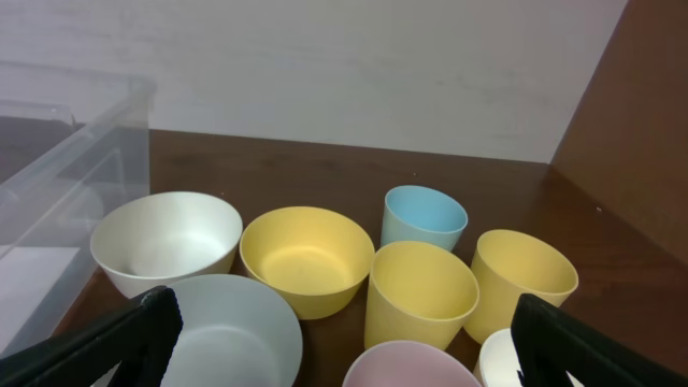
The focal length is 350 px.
> To drag a selection box from the center of the blue cup near (426, 216) to the center of the yellow cup near (424, 291) in top-origin pixel coordinates, would the y displacement be positive or negative?
[A] negative
[B] positive
[B] positive
> Relative to the blue cup near (426, 216), is a leftward gripper move in the camera view a move away from or toward it?
[A] toward
[B] away from
[B] away from
